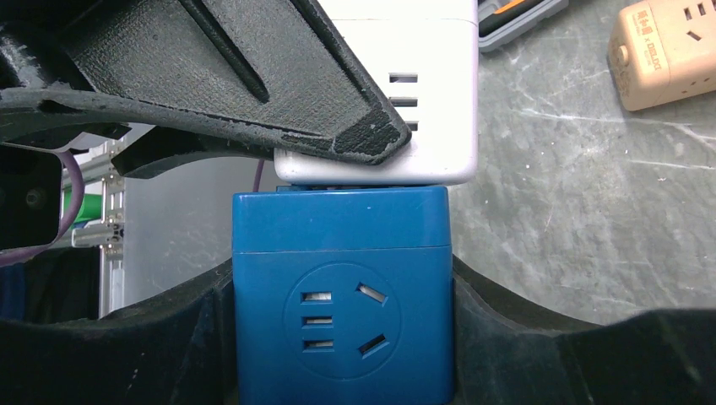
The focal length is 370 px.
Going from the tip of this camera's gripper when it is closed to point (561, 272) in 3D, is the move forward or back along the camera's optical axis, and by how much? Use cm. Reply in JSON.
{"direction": "forward", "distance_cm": 13.6}

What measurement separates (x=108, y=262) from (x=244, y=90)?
27.78 inches

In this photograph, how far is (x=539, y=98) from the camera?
30.4 cm

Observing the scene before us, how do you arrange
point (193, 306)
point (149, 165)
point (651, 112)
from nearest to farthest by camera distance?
point (193, 306), point (149, 165), point (651, 112)

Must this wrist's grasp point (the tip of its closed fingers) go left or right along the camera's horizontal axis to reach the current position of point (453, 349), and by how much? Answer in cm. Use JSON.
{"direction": "right", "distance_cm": 2.9}

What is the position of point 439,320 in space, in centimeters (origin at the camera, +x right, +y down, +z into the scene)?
(1.9, 3.0, 9.2)

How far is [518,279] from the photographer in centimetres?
30.1

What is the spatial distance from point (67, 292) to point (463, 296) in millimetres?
1029

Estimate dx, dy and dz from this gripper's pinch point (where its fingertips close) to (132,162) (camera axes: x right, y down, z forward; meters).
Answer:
(-0.097, -0.036, 0.011)

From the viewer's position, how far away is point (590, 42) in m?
0.288

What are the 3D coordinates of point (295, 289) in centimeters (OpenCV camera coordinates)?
(-1.7, 2.2, 9.2)

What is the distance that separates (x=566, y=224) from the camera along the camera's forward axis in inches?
11.29

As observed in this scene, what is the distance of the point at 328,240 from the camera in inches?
3.63

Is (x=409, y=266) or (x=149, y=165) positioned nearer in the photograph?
(x=409, y=266)

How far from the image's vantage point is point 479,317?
77mm

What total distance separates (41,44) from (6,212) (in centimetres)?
9.4

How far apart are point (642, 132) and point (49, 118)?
33.4 centimetres

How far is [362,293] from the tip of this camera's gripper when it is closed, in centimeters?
5.8

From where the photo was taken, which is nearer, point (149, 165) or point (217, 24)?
point (217, 24)

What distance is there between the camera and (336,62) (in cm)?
8.7

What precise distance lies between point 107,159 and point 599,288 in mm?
711

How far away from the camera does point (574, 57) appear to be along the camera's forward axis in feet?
0.961

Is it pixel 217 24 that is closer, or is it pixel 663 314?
pixel 663 314

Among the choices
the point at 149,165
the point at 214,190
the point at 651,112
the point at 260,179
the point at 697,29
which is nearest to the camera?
the point at 149,165

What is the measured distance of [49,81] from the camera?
8.0cm

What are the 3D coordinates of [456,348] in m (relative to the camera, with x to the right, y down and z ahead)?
(0.024, 0.038, 0.095)

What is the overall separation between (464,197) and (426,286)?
250 millimetres
